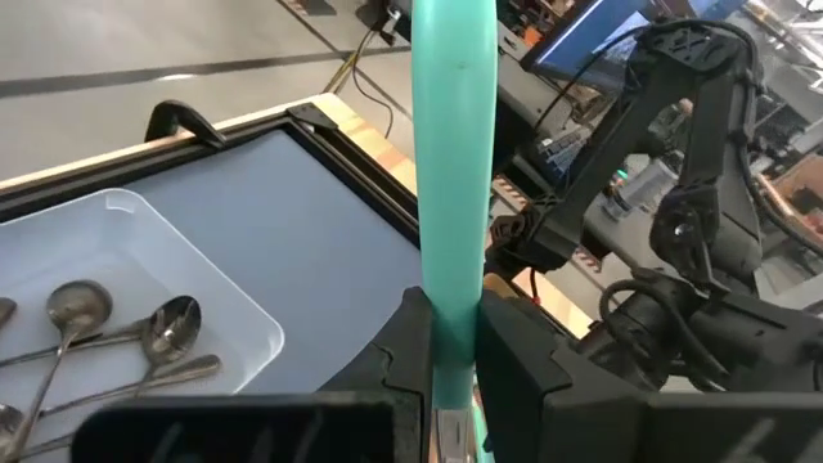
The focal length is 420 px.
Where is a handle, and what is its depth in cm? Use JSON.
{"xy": [449, 328], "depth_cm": 9.5}
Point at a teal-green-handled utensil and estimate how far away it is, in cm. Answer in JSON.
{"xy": [453, 154], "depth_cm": 8.0}
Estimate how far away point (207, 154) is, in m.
0.489
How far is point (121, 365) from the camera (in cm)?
30.6
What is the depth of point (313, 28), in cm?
320.7
